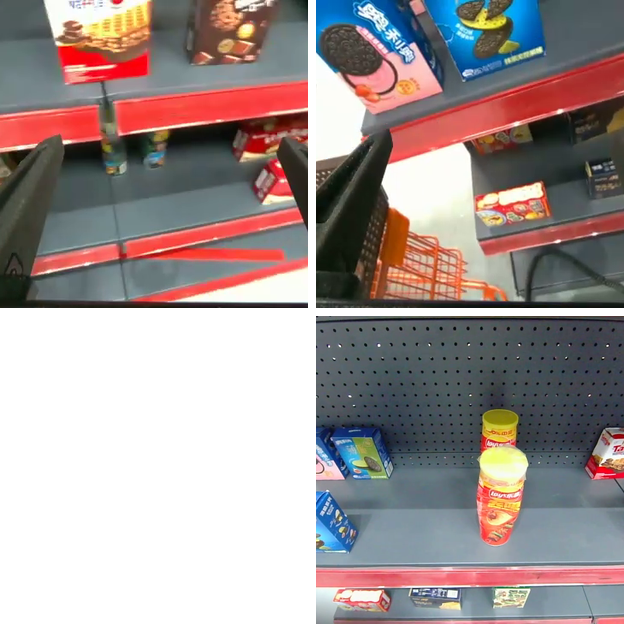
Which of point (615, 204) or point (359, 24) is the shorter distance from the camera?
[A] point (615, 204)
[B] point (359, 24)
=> B
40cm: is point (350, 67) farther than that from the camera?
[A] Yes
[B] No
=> B
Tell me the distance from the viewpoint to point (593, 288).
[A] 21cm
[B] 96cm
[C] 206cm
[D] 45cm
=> B
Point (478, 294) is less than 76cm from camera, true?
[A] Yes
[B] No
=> B
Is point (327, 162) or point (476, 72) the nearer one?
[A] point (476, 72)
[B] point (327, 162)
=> A
